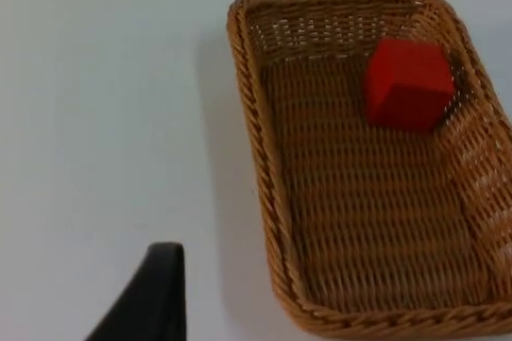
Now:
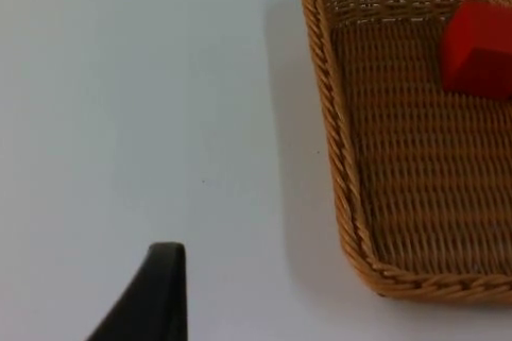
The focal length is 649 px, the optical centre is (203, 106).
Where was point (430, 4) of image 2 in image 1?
[354, 41]
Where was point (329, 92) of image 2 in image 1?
[258, 133]
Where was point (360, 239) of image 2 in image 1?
[290, 280]
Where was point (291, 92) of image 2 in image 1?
[223, 131]
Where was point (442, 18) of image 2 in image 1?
[366, 54]
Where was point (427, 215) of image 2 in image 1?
[356, 250]
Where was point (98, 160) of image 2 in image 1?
[27, 209]
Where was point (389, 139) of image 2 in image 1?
[318, 175]
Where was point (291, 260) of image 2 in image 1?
[225, 303]
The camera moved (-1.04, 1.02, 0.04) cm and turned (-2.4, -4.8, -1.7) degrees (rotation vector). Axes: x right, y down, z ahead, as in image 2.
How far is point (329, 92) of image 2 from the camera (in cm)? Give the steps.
Match in image 1: (258, 133)
Lens distortion: small
Without the rotation = (258, 133) rotated by (2.4, 4.8, 1.7) degrees = (313, 108)
Shift in x = 313 - 329 = -16 px
Pixels from centre = 313 - 203 = 110 px
Depth = (focal length × move right - pixels from centre × move ahead) / shift = (649 × (-1.04) - 110 × 0.04) / (-16) = (-674.96 - 4.4) / (-16) = -679.36 / (-16) = 42.5 cm
